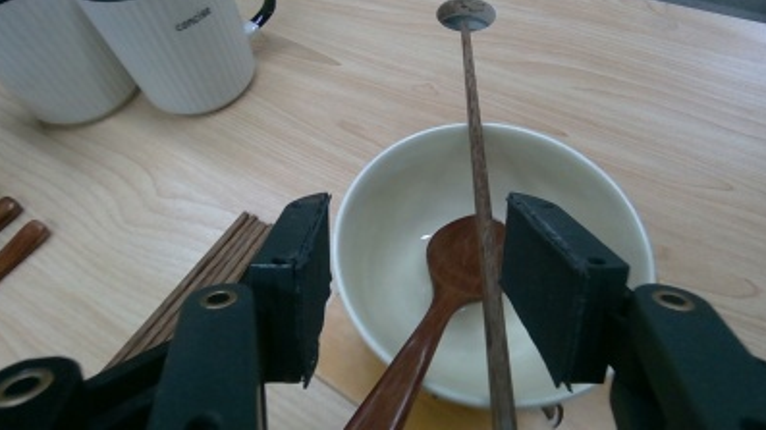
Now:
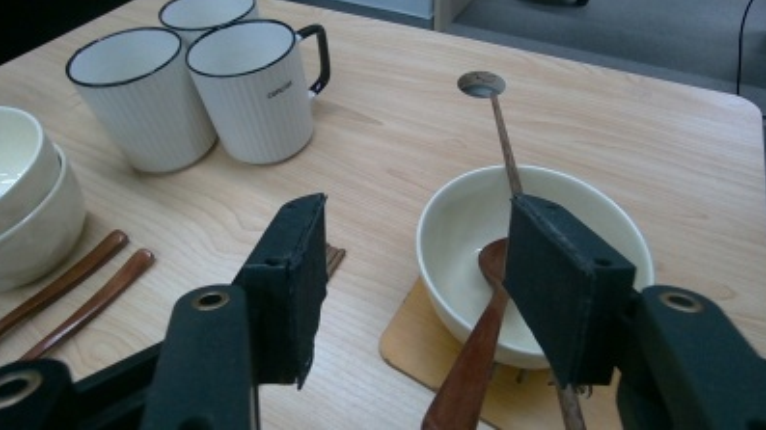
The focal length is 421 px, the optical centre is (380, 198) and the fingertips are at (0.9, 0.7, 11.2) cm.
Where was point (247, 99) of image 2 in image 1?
[150, 31]
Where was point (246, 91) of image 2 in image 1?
[144, 20]
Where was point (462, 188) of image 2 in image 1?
[409, 153]
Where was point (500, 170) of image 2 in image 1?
[463, 130]
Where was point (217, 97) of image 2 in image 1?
[112, 28]
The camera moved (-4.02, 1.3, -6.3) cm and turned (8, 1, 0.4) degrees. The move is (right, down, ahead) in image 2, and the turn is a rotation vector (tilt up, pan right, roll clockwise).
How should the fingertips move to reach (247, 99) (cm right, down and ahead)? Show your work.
In image 1: (150, 31)
Lens distortion: small
Without the rotation = (150, 31) rotated by (-8, -1, -0.4) degrees = (150, 96)
Shift in x = 150 - 247 = -97 px
Pixels from centre = 150 - 380 = -230 px
Depth = (focal length * move right - pixels from centre * move ahead) / shift = (421 * (-4.02) - (-230) * (-6.3)) / (-97) = (-1692.42 - 1449) / (-97) = -3141.42 / (-97) = 32.4 cm
Right of the camera = (x - centre x) * depth / focal length = (247 - 380) * 32.4 / 421 = -10.2 cm
Down from the camera = (y - centre y) * depth / focal length = (99 - 198) * 32.4 / 421 = -7.6 cm
From the fingertips = (right, down, depth) - fingertips = (-10.2, -7.6, 32.4) - (0.9, 0.7, 11.2) = (-11.1, -8.3, 21.2) cm
Between the fingers? no
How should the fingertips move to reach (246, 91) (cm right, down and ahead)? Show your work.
In image 1: (144, 20)
Lens distortion: small
Without the rotation = (144, 20) rotated by (-8, -1, -0.4) degrees = (145, 86)
Shift in x = 145 - 246 = -101 px
Pixels from centre = 145 - 380 = -235 px
Depth = (focal length * move right - pixels from centre * move ahead) / shift = (421 * (-4.02) - (-235) * (-6.3)) / (-101) = (-1692.42 - 1480.5) / (-101) = -3172.92 / (-101) = 31.4 cm
Right of the camera = (x - centre x) * depth / focal length = (246 - 380) * 31.4 / 421 = -10.0 cm
Down from the camera = (y - centre y) * depth / focal length = (91 - 198) * 31.4 / 421 = -8.0 cm
From the fingertips = (right, down, depth) - fingertips = (-10.0, -8.0, 31.4) - (0.9, 0.7, 11.2) = (-10.9, -8.7, 20.2) cm
Between the fingers? no
